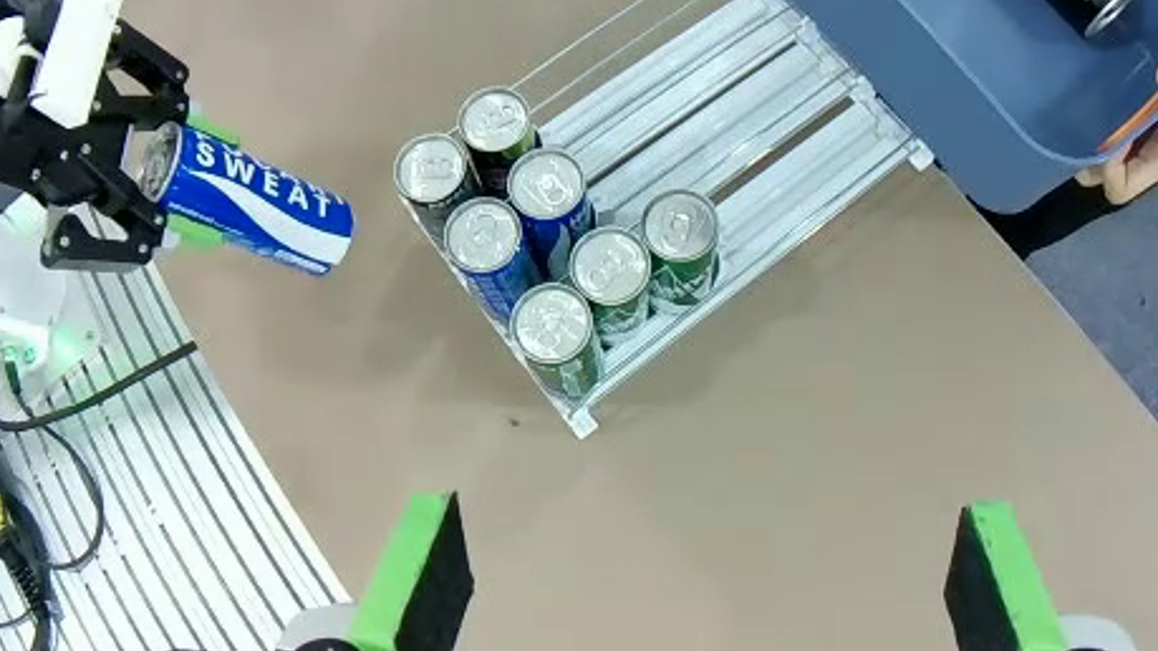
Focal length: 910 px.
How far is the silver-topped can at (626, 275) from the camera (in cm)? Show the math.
Physical span: about 4.5 cm
Endpoints: (587, 295), (650, 264)
Span in pixels = sqrt((650 - 587)^2 + (295 - 264)^2) = 70 px
Depth = focal length * physical span / span in pixels = 910 * 4.5 / 70 = 58.5 cm
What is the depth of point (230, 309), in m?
0.704
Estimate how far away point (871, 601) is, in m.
0.648
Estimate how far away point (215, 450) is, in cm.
78.9
